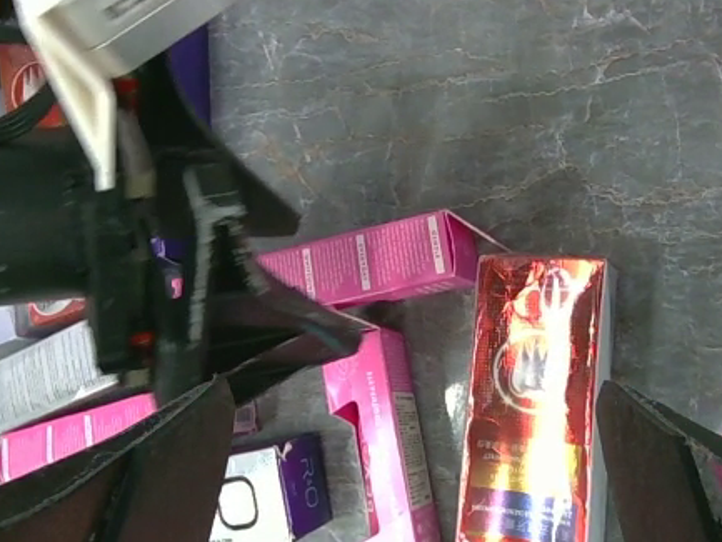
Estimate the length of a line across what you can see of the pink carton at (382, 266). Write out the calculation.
Physical span ≈ 3.5 cm
Endpoints: (375, 227), (388, 299)
Span in the image = sqrt((388 - 375)^2 + (299 - 227)^2) = 73 px
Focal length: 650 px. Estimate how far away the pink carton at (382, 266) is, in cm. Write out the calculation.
Distance = focal length * physical span / span in the image = 650 * 3.5 / 73 = 31.2 cm
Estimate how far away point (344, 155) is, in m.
0.362
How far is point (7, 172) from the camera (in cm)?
18.5
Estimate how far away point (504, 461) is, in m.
0.276
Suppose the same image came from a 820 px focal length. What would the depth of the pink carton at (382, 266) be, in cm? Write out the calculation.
Distance = focal length * physical span / span in the image = 820 * 3.5 / 73 = 39.3 cm
